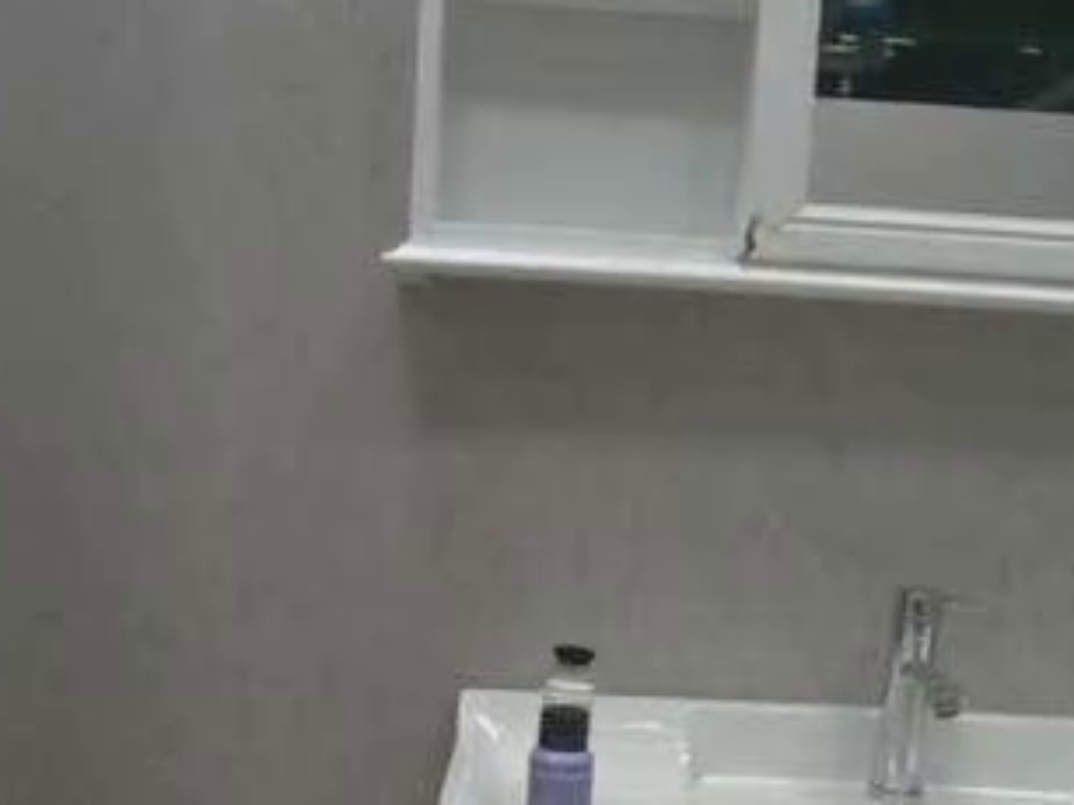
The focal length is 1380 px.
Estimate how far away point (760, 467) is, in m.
1.24
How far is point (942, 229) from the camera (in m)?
1.11
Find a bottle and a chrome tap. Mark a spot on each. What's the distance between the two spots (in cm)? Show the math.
Bottle: pixel (561, 792), depth ≈ 91.5 cm
Chrome tap: pixel (921, 691), depth ≈ 118.2 cm
Gap across the image ≈ 31.0 cm
Depth gap = 118.2 − 91.5 = 26.7 cm
Straight-line distance = √(gap across the image² + depth gap²) = √(31.0² + 26.7²) = 40.9 cm
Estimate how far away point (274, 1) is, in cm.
117.2
